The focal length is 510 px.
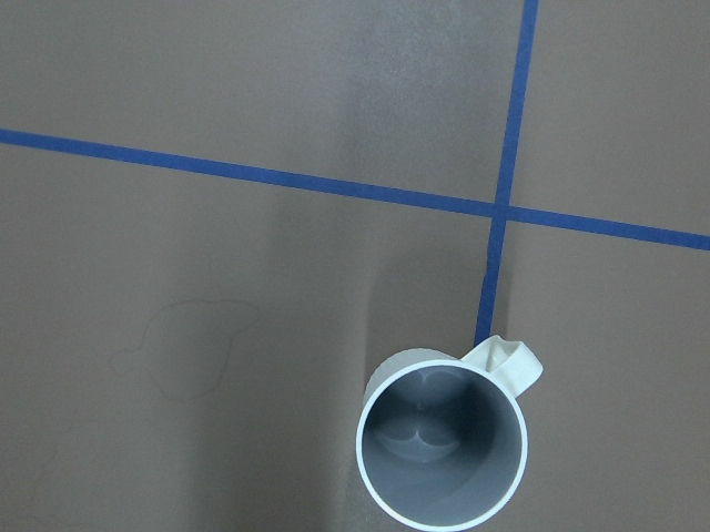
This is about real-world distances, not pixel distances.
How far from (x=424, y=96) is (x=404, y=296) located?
141 millimetres

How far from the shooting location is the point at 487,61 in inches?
14.28

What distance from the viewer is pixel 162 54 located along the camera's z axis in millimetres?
368

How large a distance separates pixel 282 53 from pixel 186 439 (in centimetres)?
27.8

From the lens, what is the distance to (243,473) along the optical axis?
13.67 inches

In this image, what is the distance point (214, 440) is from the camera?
349 millimetres

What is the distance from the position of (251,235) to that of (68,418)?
0.583 ft

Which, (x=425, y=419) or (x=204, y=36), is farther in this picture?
(x=204, y=36)

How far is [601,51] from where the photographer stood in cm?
36.1

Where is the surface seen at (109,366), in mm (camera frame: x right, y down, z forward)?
(-171, 70, 354)

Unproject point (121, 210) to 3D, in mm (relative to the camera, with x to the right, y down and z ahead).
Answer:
(-165, -38, 361)

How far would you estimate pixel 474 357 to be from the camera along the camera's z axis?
0.332 metres

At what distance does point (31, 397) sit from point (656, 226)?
44.6 centimetres

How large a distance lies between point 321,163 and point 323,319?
0.109 meters

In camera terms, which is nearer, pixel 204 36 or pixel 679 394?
pixel 679 394

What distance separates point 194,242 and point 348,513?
0.699 ft

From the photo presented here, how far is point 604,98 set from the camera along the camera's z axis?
0.359 metres

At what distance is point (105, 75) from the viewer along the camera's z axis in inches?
14.48

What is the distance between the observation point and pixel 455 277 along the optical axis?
0.353m

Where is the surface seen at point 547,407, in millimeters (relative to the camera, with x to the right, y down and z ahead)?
(129, 97, 346)
